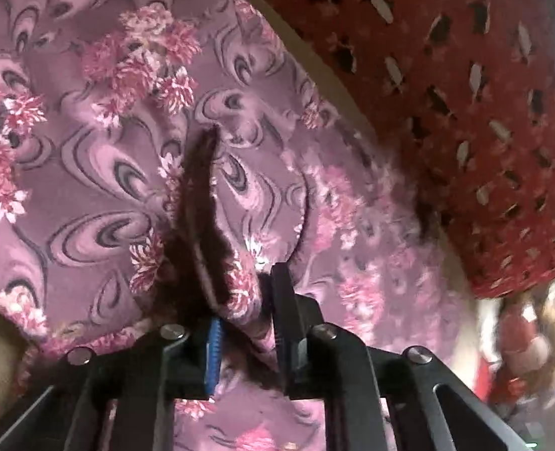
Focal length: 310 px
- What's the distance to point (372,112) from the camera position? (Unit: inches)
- It's roughly 14 inches from the lens.
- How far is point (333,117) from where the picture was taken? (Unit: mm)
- The depth is 201 millimetres.
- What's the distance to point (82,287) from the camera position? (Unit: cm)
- Around 8 centimetres.
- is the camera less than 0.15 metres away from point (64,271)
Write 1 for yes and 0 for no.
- 1
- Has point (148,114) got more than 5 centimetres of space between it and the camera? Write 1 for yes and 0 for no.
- 1
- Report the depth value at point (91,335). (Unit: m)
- 0.09 metres or so.
